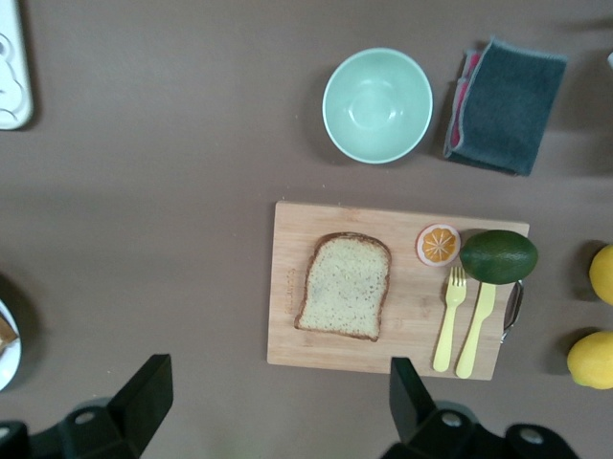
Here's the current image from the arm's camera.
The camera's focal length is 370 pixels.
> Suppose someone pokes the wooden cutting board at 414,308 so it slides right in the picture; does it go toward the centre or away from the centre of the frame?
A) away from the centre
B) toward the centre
A) away from the centre
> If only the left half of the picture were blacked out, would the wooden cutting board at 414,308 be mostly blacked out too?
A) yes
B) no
B) no
